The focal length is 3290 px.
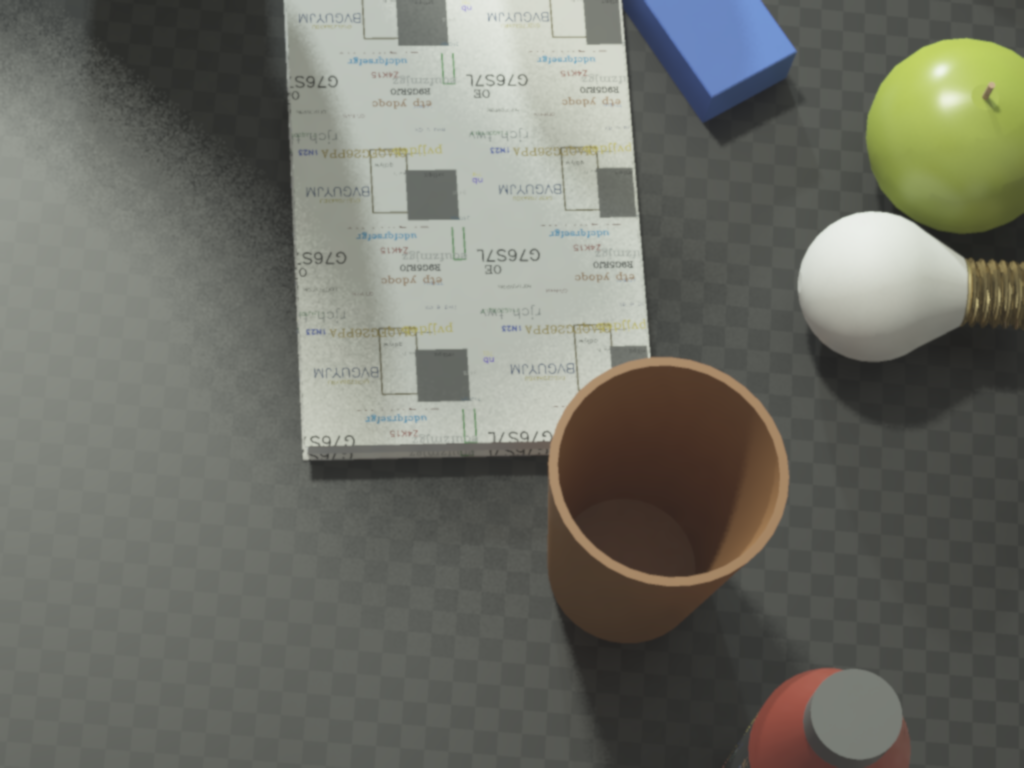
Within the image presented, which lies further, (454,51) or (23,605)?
(454,51)

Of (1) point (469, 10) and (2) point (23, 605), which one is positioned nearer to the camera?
(2) point (23, 605)

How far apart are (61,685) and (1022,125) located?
1.327 feet

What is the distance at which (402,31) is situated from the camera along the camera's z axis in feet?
4.12

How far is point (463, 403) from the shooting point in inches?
47.37

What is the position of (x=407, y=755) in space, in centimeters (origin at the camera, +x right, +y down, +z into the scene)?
(-3.7, 13.2, 116.9)

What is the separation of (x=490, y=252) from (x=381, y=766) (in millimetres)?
197

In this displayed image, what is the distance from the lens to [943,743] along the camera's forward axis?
1.19 m

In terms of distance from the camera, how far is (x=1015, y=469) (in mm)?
1233

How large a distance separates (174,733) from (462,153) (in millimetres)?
245

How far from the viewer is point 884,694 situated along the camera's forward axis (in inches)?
41.85

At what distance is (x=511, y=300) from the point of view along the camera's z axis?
1.22 metres

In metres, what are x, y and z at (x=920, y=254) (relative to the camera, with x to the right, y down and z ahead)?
(0.149, -0.047, 1.203)

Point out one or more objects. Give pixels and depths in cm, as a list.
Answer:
- bottle (827, 725): 105.7 cm
- cup (658, 494): 120.0 cm

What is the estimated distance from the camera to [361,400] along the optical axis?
1.20m

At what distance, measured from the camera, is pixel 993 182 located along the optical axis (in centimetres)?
121.3

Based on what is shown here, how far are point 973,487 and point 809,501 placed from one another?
2.47 inches
